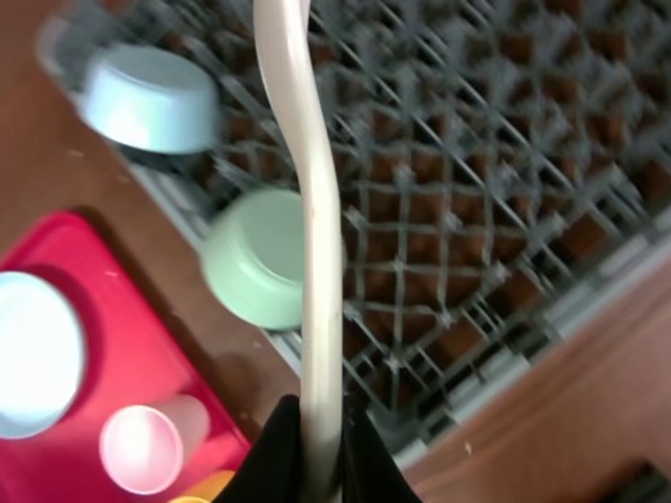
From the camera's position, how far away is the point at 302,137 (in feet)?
0.29

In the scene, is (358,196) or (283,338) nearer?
(283,338)

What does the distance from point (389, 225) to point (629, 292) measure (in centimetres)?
21.8

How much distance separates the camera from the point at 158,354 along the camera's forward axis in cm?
47.7

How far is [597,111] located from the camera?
402 mm

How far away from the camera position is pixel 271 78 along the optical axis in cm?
9.1

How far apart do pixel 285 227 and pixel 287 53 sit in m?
0.27

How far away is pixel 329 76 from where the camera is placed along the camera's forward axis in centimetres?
43.7

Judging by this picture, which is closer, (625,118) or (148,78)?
(148,78)

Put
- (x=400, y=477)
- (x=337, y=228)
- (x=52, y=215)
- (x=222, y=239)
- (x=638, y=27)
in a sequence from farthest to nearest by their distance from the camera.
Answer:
(x=52, y=215)
(x=638, y=27)
(x=222, y=239)
(x=337, y=228)
(x=400, y=477)

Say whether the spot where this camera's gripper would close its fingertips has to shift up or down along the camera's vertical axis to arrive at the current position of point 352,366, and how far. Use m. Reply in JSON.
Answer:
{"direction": "down", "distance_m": 0.074}

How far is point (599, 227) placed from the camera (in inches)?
15.75

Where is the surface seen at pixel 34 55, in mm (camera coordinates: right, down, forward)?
(-360, -235, 522)

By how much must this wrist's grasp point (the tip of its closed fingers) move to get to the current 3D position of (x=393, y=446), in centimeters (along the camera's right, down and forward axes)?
(4.8, 11.5, 25.4)

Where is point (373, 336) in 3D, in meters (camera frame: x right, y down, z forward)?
(0.036, 0.079, 0.427)

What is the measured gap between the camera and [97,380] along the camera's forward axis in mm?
489

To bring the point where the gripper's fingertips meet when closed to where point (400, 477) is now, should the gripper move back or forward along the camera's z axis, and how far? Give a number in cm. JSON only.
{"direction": "back", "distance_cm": 3.3}

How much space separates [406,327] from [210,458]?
0.799 feet

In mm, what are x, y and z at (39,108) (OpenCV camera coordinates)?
(-353, -171, 522)

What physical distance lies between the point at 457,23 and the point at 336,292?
0.41 m

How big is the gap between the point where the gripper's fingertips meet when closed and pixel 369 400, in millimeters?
346

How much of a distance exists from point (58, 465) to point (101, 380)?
11.2 cm

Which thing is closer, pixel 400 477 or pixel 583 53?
pixel 400 477

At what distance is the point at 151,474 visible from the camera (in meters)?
0.41

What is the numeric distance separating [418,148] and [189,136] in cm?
20.8

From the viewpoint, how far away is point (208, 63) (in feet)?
1.48

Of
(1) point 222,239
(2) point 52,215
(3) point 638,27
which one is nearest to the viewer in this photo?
(1) point 222,239
